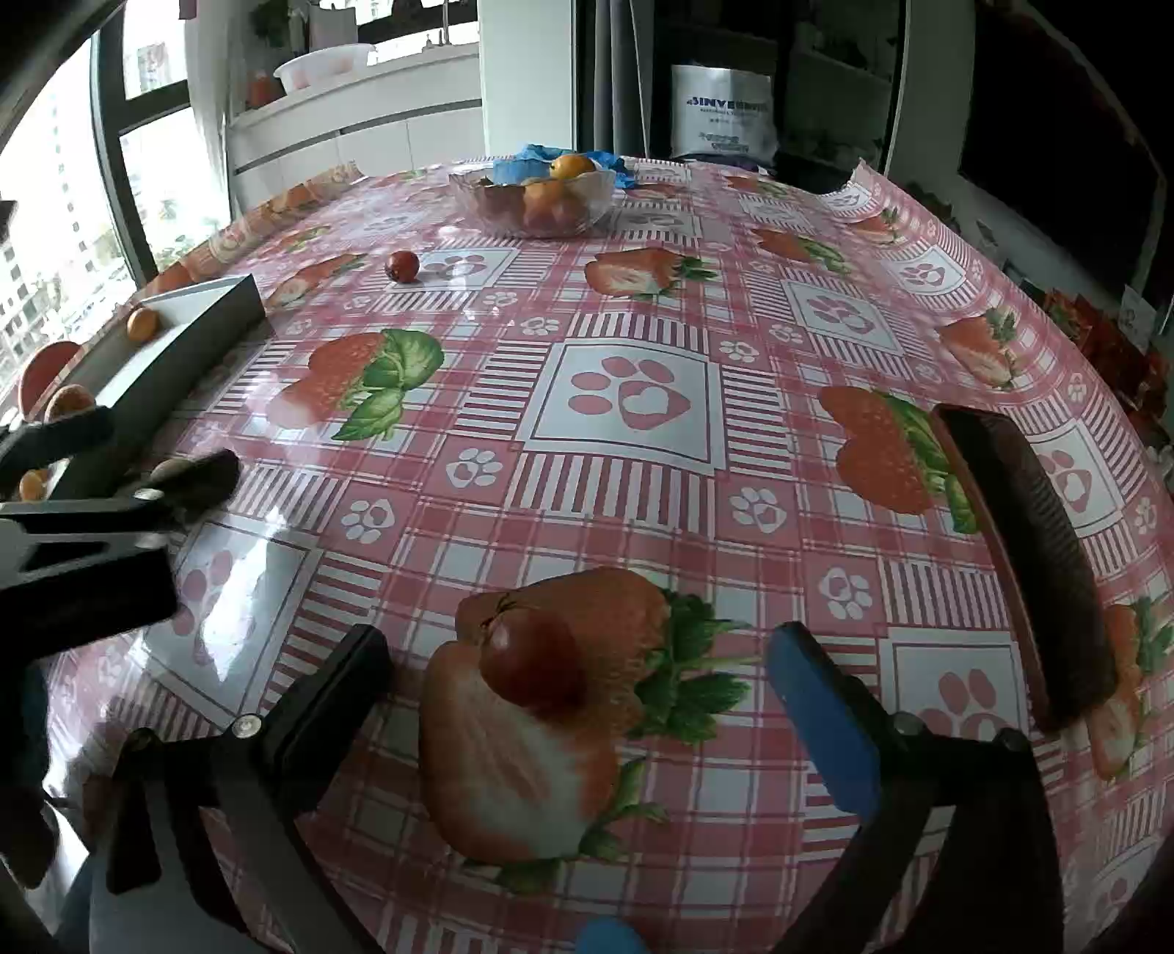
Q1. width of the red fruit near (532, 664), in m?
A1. It's about 0.023 meters across.

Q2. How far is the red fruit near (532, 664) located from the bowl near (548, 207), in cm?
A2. Roughly 29.7 centimeters in a straight line.

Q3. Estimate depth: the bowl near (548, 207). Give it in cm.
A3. The bowl near (548, 207) sits about 26.6 centimeters away.

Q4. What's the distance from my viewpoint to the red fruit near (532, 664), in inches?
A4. It's roughly 3.7 inches from the lens.

